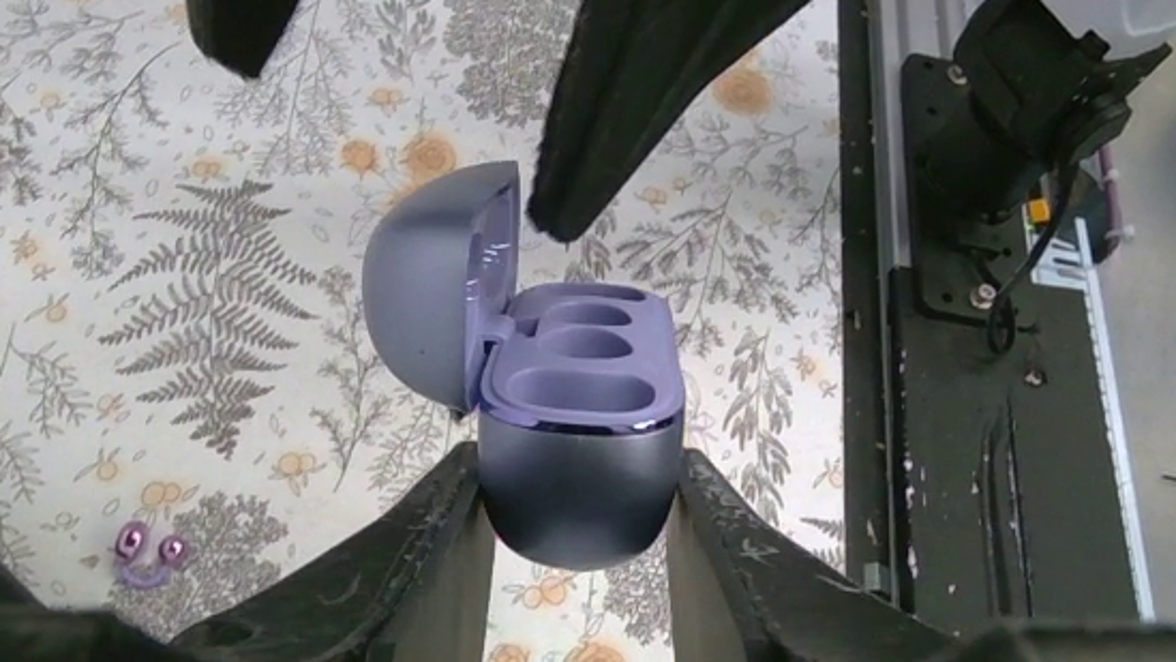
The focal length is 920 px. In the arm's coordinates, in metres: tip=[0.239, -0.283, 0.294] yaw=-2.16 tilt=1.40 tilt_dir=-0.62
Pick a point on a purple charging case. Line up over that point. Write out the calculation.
Purple charging case: pixel (551, 354)
Spot straight below the gripper: (577, 468)
Error right in the picture ≈ -0.007 m
Error up in the picture ≈ 0.002 m
Picture right, in the arm's axes = (cos(yaw), sin(yaw)) = (cos(-2.16), sin(-2.16)) = (-0.556, -0.831)
Picture up, in the arm's axes = (-sin(yaw), cos(yaw)) = (0.831, -0.556)
Move = error right · picture right + error up · picture up = -0.007 · (-0.556, -0.831) + 0.002 · (0.831, -0.556) = (0.006, 0.005) m
New position = tip + move = (0.239, -0.283) + (0.006, 0.005) = (0.245, -0.278) m
Distance to move = √(0.006² + 0.005²) = 0.008 m
Already lined up (within 0.02 m)? 0.008 < 0.02, so yes
